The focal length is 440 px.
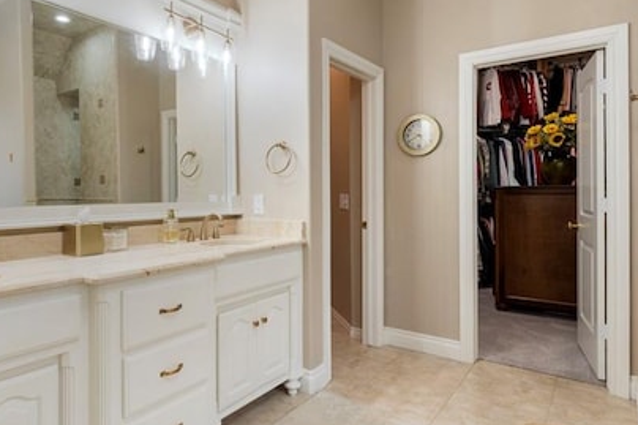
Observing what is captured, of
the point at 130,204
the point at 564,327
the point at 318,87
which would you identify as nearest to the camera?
the point at 130,204

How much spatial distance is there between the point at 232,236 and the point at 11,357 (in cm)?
160

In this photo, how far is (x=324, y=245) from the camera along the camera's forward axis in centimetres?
283

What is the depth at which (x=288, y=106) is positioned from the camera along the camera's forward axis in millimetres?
2643

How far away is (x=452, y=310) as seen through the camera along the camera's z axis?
3.27 m

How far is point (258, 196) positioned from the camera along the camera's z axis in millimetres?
2802

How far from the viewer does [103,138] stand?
82.8 inches

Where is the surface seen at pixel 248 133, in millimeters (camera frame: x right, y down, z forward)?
(-473, -525, 2814)

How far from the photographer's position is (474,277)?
10.5ft

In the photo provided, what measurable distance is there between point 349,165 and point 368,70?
34.1 inches

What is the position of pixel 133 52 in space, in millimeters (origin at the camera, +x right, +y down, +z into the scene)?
(-1037, -891, 2265)

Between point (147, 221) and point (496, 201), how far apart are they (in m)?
3.48

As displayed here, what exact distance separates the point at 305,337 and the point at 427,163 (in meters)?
1.54

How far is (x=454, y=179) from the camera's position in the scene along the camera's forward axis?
127 inches

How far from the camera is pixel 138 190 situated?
2.30 m

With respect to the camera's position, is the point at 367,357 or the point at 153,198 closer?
the point at 153,198

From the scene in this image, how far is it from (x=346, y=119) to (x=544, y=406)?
2491mm

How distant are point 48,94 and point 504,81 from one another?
446cm

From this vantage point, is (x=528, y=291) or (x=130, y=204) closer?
(x=130, y=204)

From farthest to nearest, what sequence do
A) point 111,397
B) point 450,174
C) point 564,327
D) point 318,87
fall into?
point 564,327 → point 450,174 → point 318,87 → point 111,397

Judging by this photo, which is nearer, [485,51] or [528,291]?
[485,51]

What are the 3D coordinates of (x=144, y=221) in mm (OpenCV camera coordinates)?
(-970, 51, 2310)

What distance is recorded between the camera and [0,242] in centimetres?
166
